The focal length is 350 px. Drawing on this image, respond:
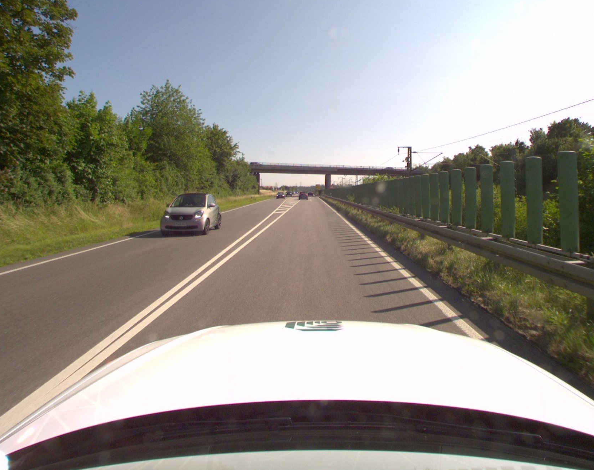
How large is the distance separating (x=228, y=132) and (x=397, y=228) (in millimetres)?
36356

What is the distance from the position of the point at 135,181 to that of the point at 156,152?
607cm

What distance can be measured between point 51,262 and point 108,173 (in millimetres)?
10620

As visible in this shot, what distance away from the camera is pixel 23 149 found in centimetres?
1262

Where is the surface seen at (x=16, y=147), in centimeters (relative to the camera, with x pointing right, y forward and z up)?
(-1008, 1258, 316)

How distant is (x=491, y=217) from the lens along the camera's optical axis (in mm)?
6063

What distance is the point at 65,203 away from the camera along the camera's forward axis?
1543 centimetres

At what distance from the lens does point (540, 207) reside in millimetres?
4748

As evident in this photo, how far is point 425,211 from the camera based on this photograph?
371 inches

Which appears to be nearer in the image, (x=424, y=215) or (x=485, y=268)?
(x=485, y=268)

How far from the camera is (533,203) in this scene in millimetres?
4748

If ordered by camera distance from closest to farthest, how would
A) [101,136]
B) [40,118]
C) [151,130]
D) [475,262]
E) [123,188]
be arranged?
[475,262] → [40,118] → [101,136] → [123,188] → [151,130]

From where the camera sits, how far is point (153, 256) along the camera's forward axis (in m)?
8.81

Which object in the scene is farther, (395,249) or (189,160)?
(189,160)

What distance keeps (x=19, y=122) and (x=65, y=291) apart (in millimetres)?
9093

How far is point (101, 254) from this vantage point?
936cm

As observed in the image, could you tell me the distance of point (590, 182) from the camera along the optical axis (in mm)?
7215

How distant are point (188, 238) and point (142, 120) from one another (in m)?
20.0

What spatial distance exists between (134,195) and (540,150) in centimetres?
5599

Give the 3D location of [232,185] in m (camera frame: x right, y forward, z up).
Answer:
(-10.38, 56.41, 8.10)

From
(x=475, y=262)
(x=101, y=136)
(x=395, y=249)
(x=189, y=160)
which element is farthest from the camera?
(x=189, y=160)

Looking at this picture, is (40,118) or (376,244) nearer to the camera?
(376,244)

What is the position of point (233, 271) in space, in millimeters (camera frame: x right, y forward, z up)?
(-1216, 6943, -671)
